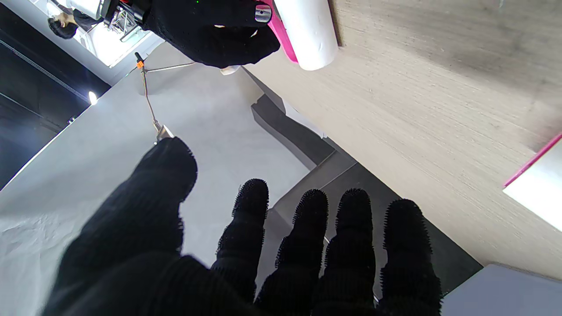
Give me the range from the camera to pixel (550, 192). around 11.4 cm
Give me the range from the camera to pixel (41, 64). around 427.3 cm
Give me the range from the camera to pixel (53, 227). around 76.4 cm
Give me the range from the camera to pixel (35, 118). around 388.0 cm
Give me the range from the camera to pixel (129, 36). around 474.0 cm
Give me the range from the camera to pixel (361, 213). around 11.9 cm
